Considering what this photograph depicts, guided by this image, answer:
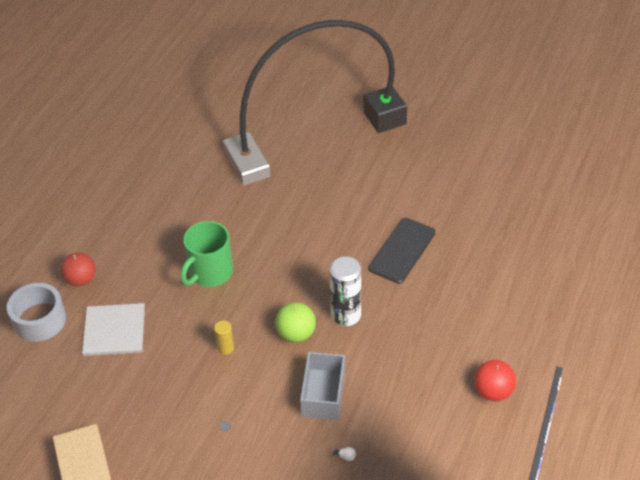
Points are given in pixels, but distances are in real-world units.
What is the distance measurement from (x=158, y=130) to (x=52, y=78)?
0.299 metres

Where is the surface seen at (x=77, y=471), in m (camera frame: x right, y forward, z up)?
(-0.380, 1.788, -0.363)

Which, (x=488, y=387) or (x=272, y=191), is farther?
(x=272, y=191)

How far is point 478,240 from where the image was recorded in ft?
6.982

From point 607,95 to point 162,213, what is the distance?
0.958 metres

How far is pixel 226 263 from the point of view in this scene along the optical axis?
204.8 cm

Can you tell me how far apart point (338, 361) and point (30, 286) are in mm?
567

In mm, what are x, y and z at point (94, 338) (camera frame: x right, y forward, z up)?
(-394, 1991, -172)

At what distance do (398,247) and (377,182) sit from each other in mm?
180

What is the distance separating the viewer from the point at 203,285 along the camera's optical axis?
207.1 centimetres

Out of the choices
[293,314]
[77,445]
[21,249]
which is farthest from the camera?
[21,249]

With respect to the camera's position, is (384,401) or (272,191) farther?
(272,191)

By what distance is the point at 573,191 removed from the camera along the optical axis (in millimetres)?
2205

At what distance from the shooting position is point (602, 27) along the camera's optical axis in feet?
8.308

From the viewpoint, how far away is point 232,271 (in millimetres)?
2091

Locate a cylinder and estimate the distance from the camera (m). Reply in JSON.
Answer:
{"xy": [224, 337], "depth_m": 1.932}

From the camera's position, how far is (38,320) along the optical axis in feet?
6.460

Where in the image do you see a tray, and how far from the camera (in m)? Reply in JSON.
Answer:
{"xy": [323, 386], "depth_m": 1.918}

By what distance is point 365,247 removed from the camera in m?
2.124
